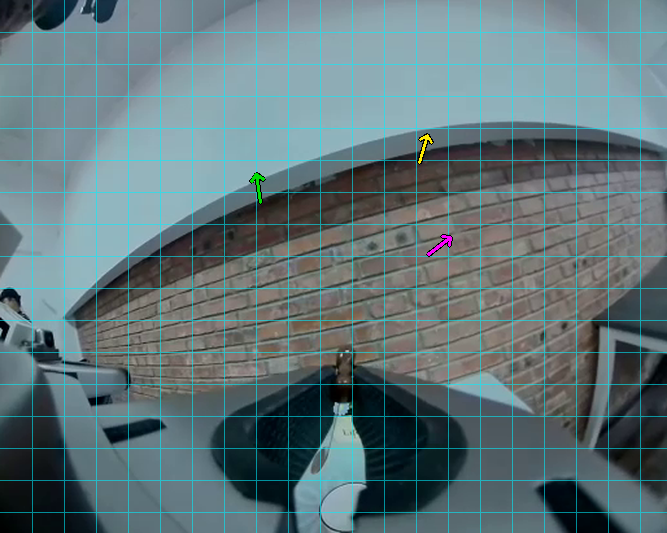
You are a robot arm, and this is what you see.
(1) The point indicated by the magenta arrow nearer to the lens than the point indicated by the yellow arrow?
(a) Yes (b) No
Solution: (b)
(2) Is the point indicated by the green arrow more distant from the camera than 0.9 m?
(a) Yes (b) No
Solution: (b)
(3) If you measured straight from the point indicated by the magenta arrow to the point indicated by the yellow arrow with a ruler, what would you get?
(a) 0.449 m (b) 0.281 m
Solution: (b)
